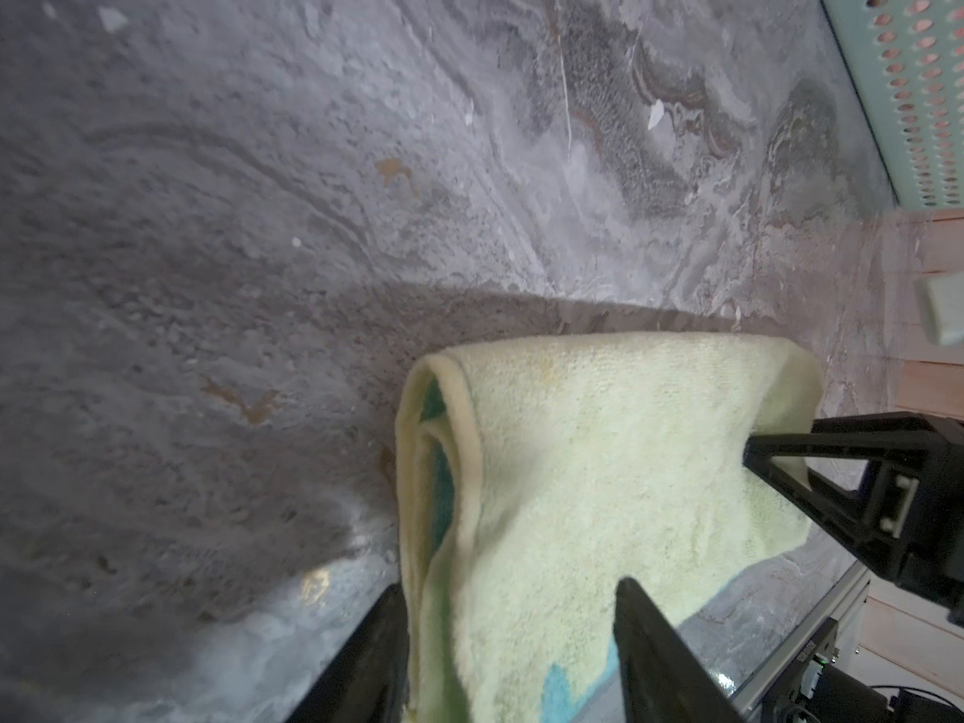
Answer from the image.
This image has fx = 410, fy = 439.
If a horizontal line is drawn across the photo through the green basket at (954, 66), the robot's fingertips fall below it.
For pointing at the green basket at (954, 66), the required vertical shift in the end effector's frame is up.
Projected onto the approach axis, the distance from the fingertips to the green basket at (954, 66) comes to 23 centimeters.
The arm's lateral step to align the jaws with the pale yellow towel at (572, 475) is 2 centimeters to the right.
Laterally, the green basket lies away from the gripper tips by 27 centimeters to the right.
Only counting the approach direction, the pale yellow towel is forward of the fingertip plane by 5 centimeters.
